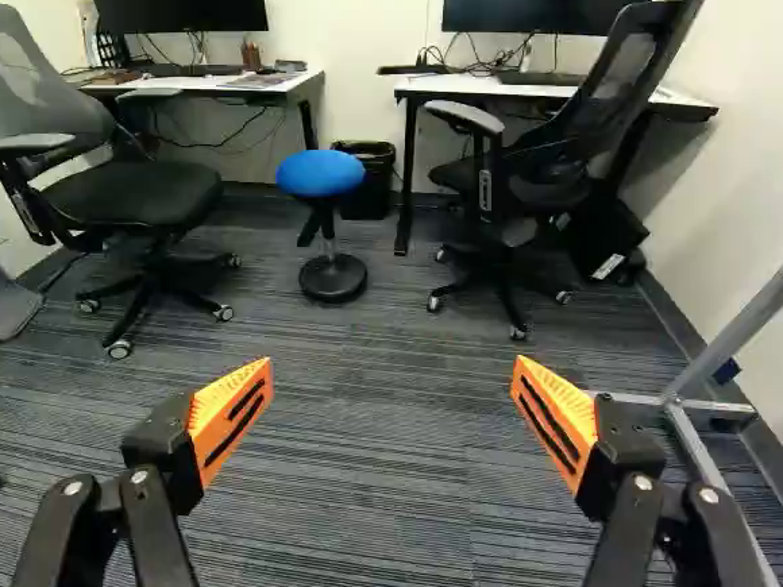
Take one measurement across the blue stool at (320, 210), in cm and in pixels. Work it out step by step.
True size ~ 59.5 cm
Edge pixels: (319, 150), (323, 299)
Size in the image = sqrt((323 - 319)**2 + (299 - 150)**2) = 149 px
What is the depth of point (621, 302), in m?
1.48
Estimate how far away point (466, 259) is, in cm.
170.9
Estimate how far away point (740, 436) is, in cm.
99.2
